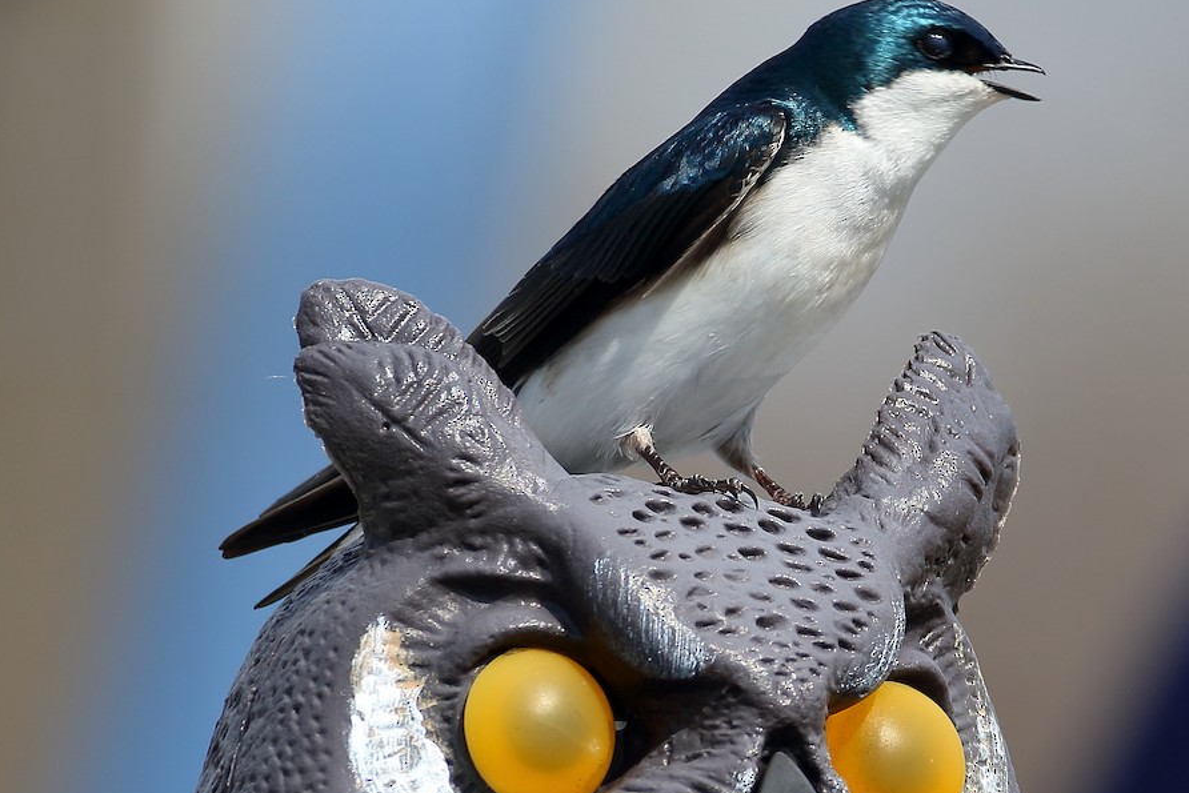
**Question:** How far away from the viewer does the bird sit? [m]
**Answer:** 0.369

